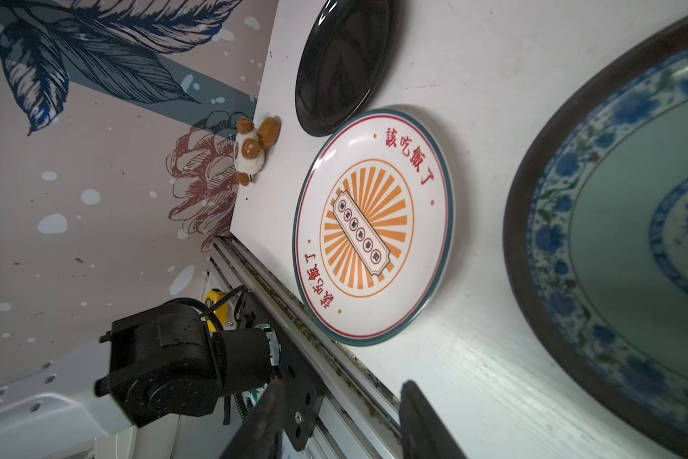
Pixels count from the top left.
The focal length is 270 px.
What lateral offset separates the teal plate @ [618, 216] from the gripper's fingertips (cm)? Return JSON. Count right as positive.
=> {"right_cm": 12.4}
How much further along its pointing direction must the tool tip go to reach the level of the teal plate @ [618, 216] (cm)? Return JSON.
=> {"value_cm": 4.8}
